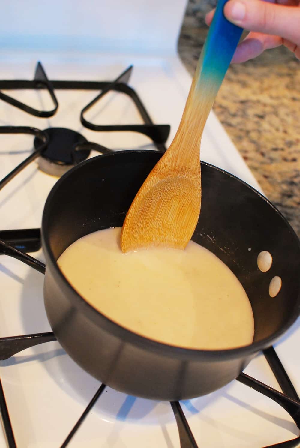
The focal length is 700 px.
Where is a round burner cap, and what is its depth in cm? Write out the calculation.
Location: (61, 151)
Edges: (40, 169), (80, 134)
Size in the image = √((80 - 40)² + (169 - 134)²) = 53 px
Real size ≈ 6.3 cm
Depth = focal length · real size / size in the image = 700 · 6.3 / 53 = 83.2 cm
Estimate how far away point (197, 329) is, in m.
0.717
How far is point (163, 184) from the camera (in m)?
0.743
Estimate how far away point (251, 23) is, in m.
0.646
